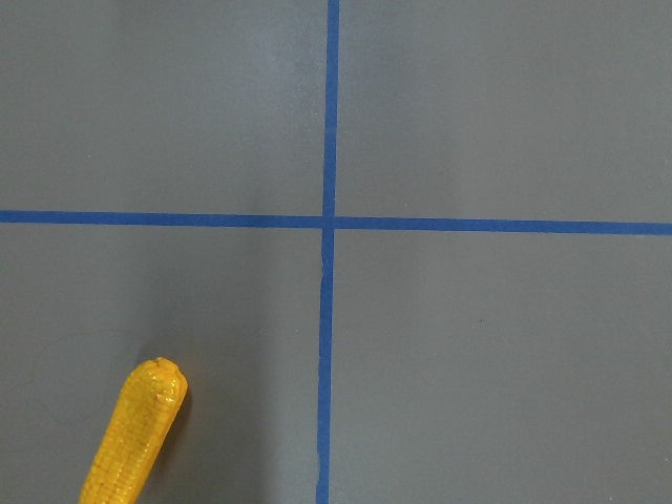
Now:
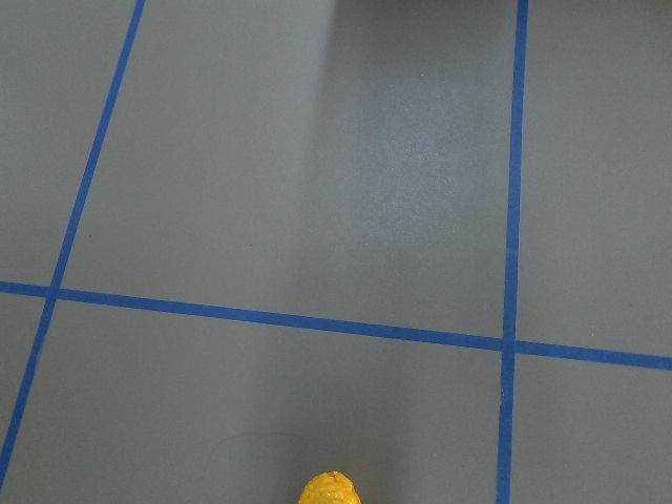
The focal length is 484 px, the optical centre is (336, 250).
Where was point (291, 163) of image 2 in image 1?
[93, 47]
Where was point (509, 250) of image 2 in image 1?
[328, 128]
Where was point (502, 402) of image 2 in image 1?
[323, 276]
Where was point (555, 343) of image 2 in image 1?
[372, 216]
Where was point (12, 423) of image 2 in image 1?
out of view
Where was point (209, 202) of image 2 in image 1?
[4, 96]
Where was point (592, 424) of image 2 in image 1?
[405, 287]
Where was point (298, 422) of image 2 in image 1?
[125, 317]
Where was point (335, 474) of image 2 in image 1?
[159, 359]
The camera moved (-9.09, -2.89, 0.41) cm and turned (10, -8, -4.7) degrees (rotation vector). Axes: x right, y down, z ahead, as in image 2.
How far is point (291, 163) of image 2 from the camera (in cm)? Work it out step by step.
Same point in image 1: (93, 47)
Lens distortion: small
Corrected for the turn = (93, 47) rotated by (-10, 8, 4.7) degrees = (195, 134)
Shift in x = 195 - 291 = -96 px
Pixels from centre = 195 - 336 = -141 px
Depth = (focal length × move right - pixels from centre × move ahead) / shift = (484 × (-9.09) - (-141) × 0.41) / (-96) = (-4399.56 - (-57.81)) / (-96) = -4341.75 / (-96) = 45.2 cm
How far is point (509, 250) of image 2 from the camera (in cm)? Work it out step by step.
Same point in image 1: (328, 128)
Lens distortion: small
Corrected for the turn = (328, 128) rotated by (-10, 8, 4.7) degrees = (402, 217)
Shift in x = 402 - 509 = -107 px
Pixels from centre = 402 - 336 = 66 px
Depth = (focal length × move right - pixels from centre × move ahead) / shift = (484 × (-9.09) - 66 × 0.41) / (-107) = (-4399.56 - 27.06) / (-107) = -4426.62 / (-107) = 41.4 cm
